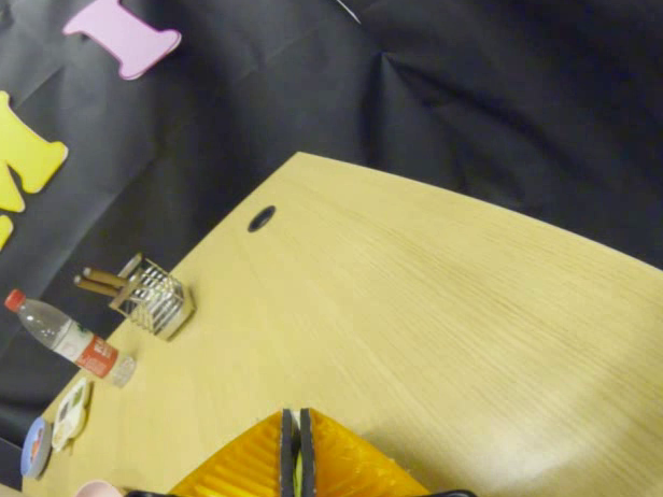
ok so the wooden table at pixel x=431, y=318 and pixel x=554, y=437, which one is further away from the camera in this shot -> The wooden table at pixel x=431, y=318
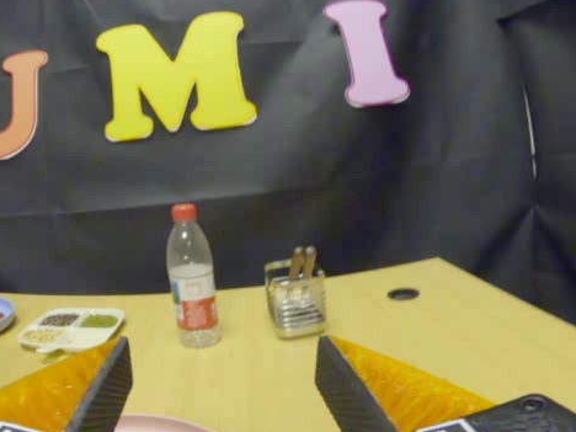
ok so the white divided tray at pixel x=70, y=328 and the wooden worktop at pixel x=544, y=346, which one is further away from the camera in this shot -> The white divided tray
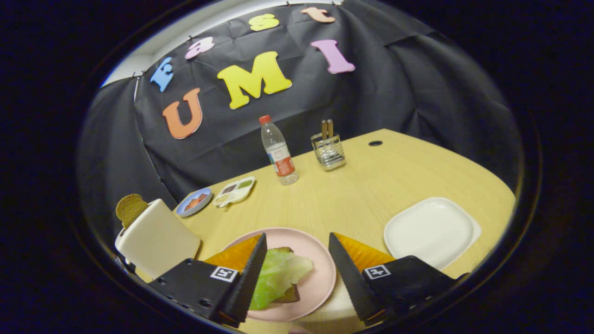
ok so the pale wooden desk at pixel x=343, y=194 and the round pink plate at pixel x=320, y=278, which one is further away from the camera in this shot -> The pale wooden desk
